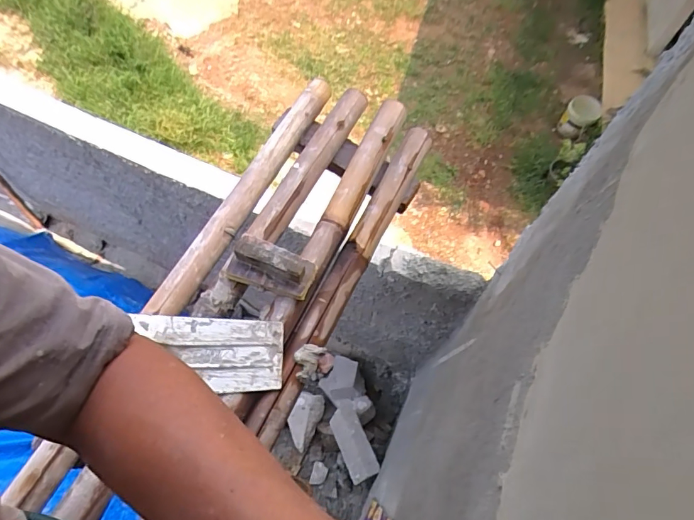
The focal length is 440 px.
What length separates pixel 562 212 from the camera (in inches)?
30.47

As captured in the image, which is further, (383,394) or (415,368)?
(383,394)

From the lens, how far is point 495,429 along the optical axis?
620 millimetres

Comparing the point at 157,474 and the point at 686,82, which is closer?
the point at 157,474

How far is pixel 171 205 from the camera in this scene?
5.497 feet

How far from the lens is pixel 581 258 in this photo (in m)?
0.580

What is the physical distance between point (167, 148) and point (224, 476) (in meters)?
1.494

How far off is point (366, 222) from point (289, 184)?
12.6 centimetres

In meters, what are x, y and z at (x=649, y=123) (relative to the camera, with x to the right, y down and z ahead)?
(0.373, -0.169, 0.540)

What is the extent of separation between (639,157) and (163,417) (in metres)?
0.579

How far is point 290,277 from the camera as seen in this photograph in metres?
0.560

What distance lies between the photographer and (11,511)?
0.401 metres

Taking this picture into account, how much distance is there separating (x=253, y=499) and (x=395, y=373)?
2.042 meters

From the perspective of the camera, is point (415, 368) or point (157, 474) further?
point (415, 368)

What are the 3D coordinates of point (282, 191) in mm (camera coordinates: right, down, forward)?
(-94, -100, 639)

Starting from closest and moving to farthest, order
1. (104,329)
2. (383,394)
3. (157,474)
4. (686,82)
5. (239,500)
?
1. (239,500)
2. (157,474)
3. (104,329)
4. (686,82)
5. (383,394)

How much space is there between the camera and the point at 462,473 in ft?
2.179

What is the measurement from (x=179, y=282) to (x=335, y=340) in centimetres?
169.8

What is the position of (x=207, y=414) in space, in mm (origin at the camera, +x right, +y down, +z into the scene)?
(-78, 87, 245)

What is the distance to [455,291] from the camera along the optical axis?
1264mm

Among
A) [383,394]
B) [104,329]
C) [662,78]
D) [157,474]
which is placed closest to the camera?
[157,474]

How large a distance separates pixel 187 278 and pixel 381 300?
1010mm

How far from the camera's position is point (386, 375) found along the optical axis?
2.190 m
